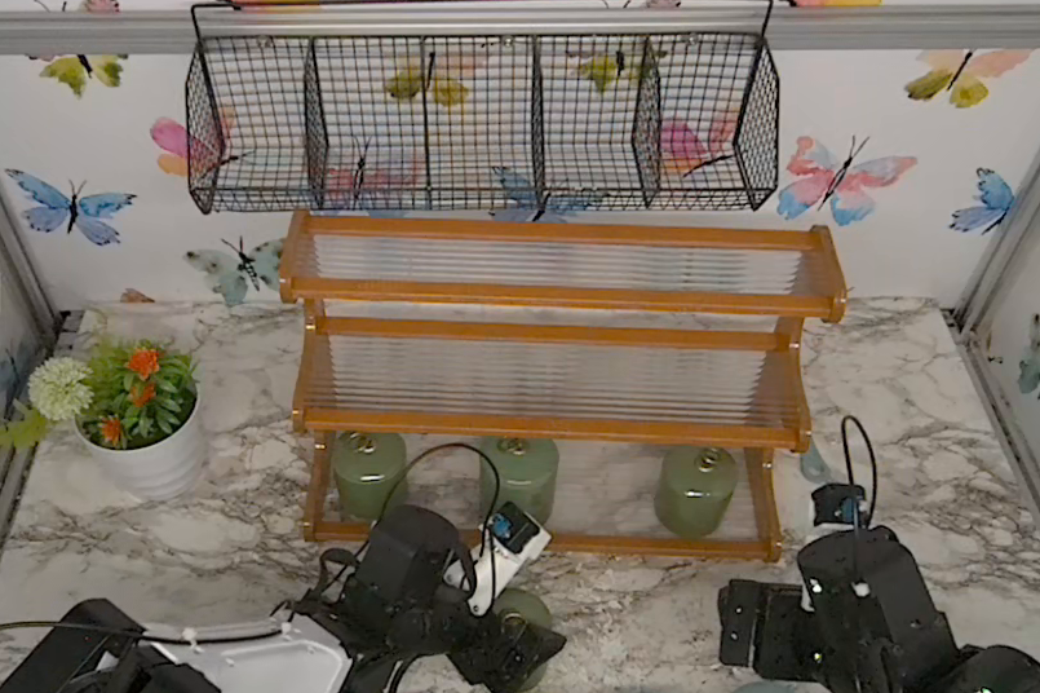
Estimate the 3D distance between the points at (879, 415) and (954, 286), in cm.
22.2
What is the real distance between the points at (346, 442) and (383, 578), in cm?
28.9
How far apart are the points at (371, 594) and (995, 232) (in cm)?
90.3
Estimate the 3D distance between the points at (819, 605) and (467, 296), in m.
0.392
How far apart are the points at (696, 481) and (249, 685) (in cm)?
54.6
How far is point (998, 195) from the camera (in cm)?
113.6
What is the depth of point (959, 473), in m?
1.088
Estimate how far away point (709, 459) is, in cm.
96.5
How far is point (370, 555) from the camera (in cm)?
72.8
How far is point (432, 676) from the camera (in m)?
0.937
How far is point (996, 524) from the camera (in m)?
1.046
